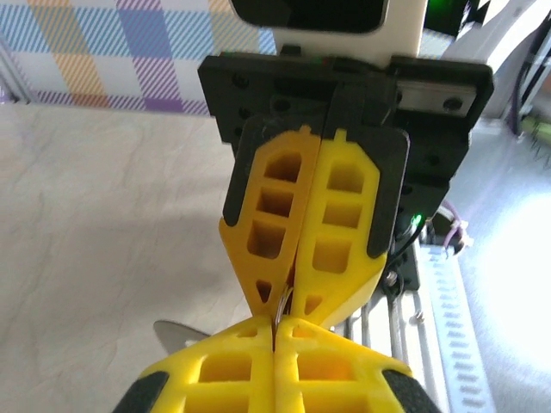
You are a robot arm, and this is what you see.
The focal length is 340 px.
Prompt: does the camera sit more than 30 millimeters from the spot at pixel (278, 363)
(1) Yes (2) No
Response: (1) Yes

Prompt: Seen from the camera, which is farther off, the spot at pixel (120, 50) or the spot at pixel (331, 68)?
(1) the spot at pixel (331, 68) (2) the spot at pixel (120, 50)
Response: (2) the spot at pixel (120, 50)

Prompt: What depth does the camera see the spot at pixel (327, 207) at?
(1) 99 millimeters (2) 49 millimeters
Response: (1) 99 millimeters

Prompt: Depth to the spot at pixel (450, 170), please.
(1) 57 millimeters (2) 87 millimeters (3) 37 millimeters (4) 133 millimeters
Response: (4) 133 millimeters

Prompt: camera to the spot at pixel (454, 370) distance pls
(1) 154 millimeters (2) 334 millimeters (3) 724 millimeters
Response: (2) 334 millimeters

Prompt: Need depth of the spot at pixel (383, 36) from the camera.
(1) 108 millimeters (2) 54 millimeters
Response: (1) 108 millimeters

